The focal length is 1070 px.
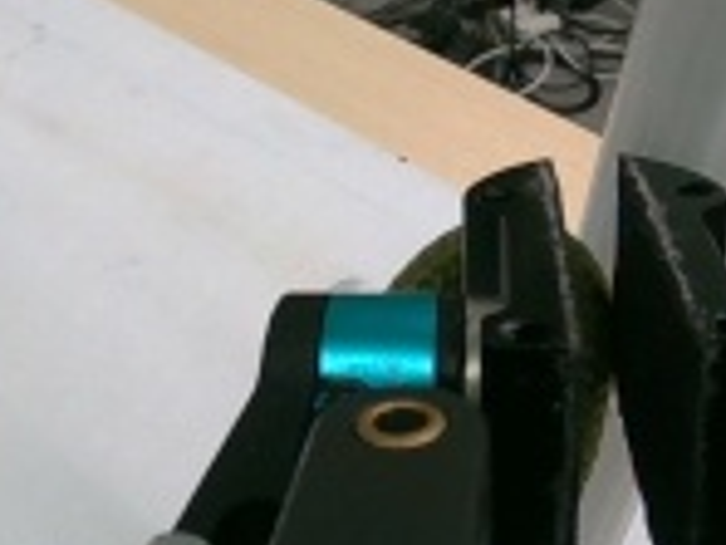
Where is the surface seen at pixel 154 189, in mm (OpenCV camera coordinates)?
(-66, -27, 351)

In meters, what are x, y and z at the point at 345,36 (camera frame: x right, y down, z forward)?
(-0.006, -0.098, 0.440)

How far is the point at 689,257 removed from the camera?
0.080m

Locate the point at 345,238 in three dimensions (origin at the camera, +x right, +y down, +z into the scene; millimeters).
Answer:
(-4, -11, 341)

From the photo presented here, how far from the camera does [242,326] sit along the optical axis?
0.314 m

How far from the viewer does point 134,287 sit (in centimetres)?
32.3

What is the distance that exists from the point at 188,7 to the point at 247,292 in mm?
170

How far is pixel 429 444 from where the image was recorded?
6.5 centimetres

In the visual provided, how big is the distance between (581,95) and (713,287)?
1.447m

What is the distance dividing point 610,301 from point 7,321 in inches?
9.77

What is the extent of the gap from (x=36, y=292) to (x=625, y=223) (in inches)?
10.04

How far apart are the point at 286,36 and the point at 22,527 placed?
0.767 ft

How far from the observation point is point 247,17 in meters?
0.441

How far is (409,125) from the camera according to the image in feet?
1.302

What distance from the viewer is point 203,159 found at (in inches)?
14.28

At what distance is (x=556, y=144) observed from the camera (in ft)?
1.291

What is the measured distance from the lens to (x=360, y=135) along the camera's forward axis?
1.285 feet

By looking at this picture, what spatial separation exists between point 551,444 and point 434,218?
0.904 ft
